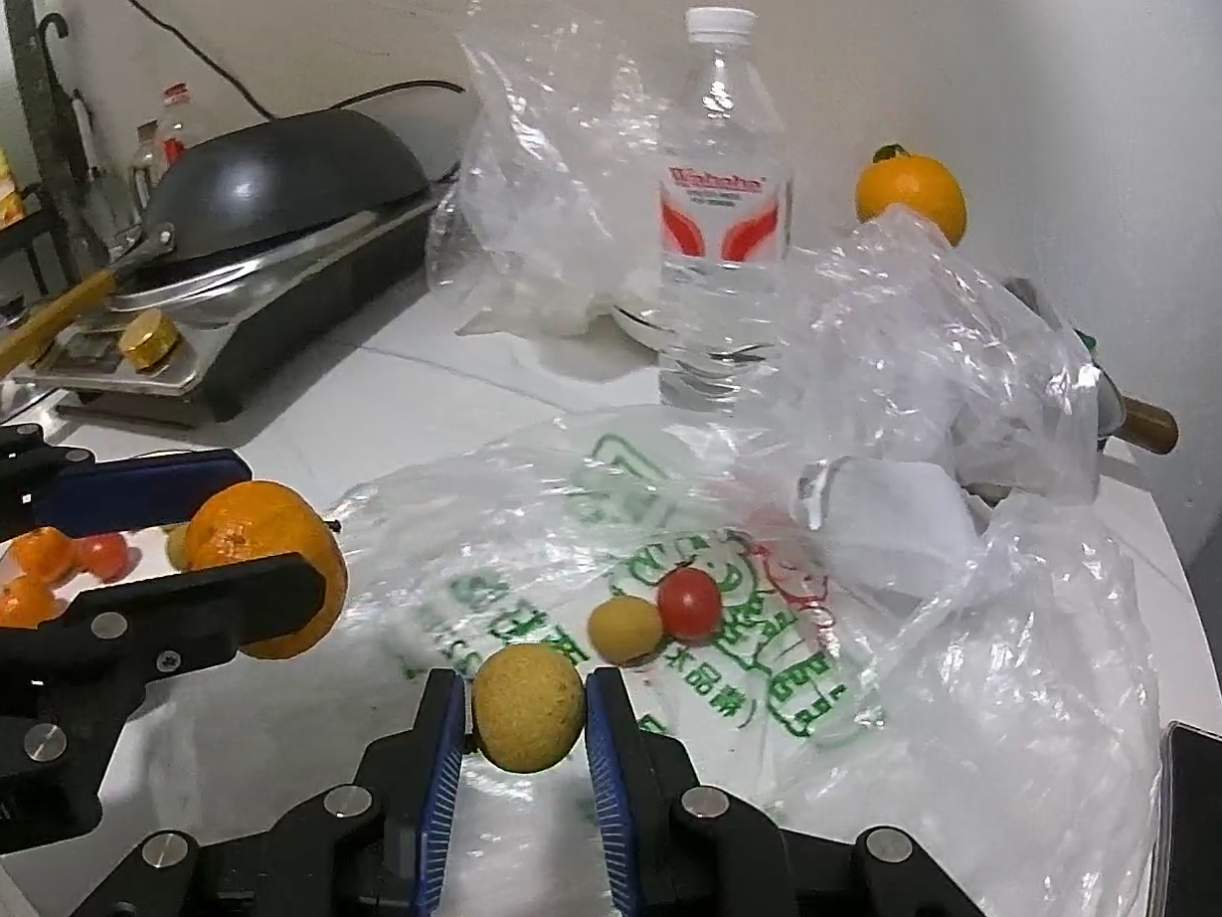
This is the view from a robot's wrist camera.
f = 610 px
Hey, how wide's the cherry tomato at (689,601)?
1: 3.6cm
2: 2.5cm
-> 2
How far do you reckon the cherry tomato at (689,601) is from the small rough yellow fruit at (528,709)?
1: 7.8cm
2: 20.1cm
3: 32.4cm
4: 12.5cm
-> 4
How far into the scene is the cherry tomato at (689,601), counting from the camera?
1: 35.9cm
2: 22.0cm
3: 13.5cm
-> 2
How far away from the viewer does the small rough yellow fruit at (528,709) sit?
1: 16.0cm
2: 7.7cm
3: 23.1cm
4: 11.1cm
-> 4
